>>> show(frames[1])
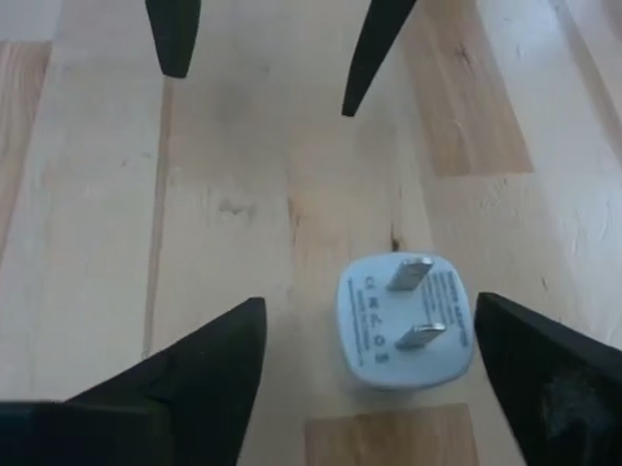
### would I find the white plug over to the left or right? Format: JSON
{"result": "right"}

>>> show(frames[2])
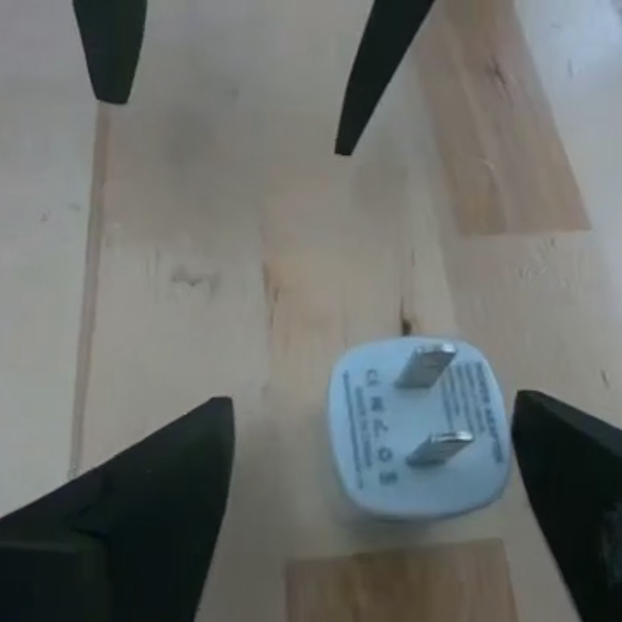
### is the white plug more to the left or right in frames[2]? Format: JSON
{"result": "right"}

